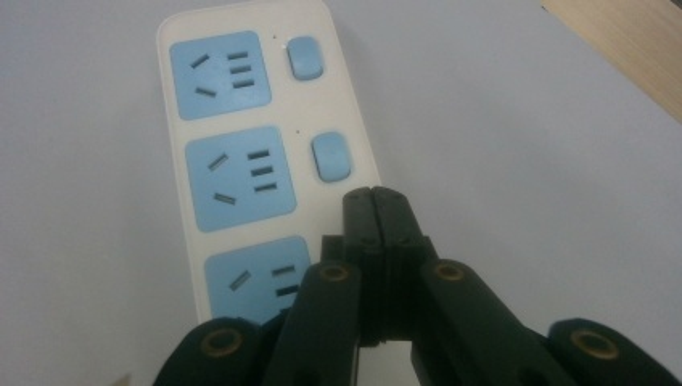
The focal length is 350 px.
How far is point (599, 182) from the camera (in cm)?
16.7
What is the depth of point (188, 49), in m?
0.136
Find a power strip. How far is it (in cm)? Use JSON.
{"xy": [274, 156], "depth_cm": 12.7}
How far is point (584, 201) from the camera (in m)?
0.164
